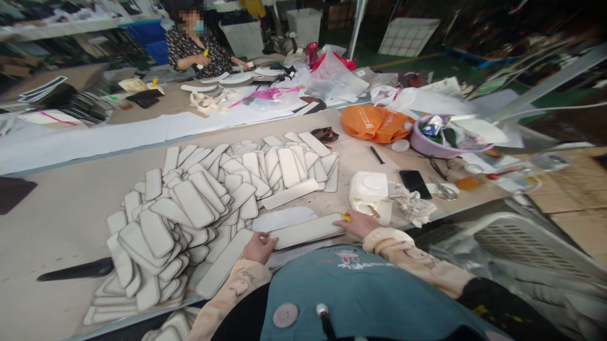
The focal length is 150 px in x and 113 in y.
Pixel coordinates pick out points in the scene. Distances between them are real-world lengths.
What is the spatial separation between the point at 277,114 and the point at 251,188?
0.686m

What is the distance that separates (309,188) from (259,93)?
3.118 feet

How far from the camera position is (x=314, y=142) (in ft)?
2.515

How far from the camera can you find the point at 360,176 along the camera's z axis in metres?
0.525

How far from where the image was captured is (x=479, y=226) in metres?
0.600

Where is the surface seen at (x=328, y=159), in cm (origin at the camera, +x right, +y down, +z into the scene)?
(13.7, -9.7, 68.6)

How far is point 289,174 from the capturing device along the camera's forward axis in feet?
1.993

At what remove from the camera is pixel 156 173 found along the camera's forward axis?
2.321 feet

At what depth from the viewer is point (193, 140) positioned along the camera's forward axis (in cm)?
84.5

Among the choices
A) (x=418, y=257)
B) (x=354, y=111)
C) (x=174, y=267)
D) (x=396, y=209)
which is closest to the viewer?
(x=418, y=257)

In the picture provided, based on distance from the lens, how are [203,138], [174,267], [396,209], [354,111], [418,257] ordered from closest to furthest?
[418,257], [174,267], [396,209], [354,111], [203,138]

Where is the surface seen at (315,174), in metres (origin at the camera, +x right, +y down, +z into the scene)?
(0.072, -0.003, 0.631)

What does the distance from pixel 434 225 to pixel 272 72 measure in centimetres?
195.6

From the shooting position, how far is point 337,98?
971mm

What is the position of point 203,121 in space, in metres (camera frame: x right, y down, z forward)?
(-0.612, -0.456, 0.942)

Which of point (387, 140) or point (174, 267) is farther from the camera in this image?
point (387, 140)

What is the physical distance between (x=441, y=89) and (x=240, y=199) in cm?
168.3

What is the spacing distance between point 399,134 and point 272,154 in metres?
0.602

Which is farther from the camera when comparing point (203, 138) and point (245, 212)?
point (203, 138)

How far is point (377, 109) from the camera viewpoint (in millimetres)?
773

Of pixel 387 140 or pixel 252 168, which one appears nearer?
pixel 252 168

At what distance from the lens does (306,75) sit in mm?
1097

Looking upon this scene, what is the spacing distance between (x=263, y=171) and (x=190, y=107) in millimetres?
956
